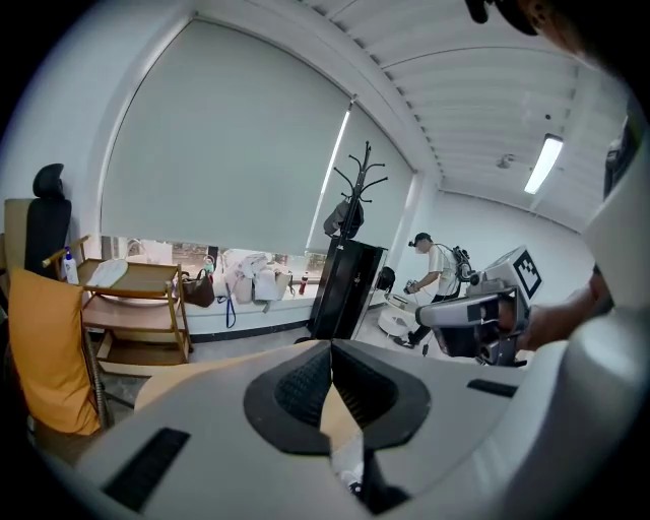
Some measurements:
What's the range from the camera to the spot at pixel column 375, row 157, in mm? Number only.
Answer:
1645
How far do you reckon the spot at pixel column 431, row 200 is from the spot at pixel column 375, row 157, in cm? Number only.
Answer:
180.8
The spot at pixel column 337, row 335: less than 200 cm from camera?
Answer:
yes
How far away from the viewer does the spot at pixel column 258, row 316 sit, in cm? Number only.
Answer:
117.9
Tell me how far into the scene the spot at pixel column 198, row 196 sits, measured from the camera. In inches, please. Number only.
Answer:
31.7
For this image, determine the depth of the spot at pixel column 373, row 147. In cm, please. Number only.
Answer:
156.8
